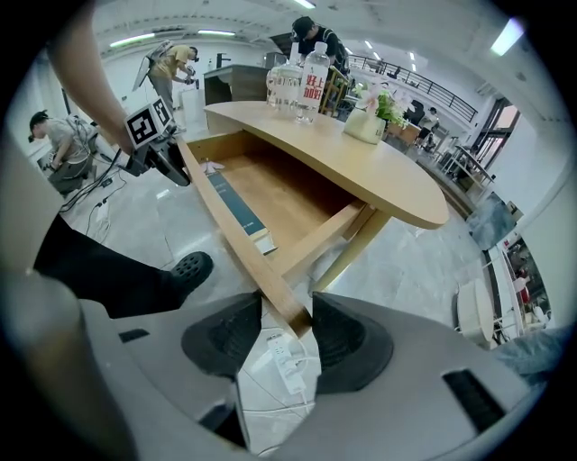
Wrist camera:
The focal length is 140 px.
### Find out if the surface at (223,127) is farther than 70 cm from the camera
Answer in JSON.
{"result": false}

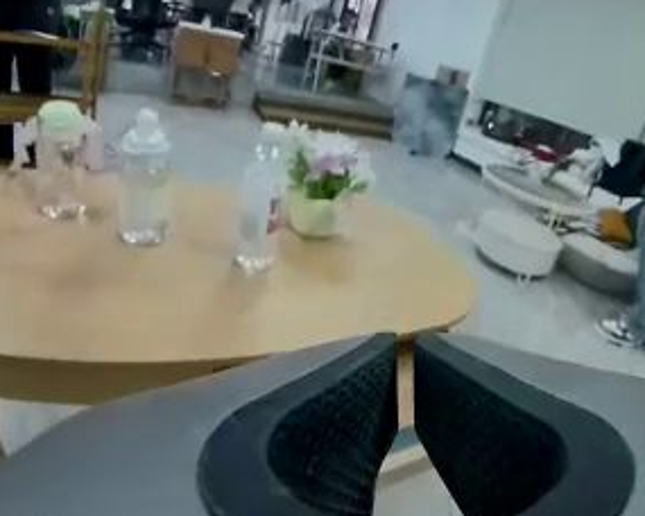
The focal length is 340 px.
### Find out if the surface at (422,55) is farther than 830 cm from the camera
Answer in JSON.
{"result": false}

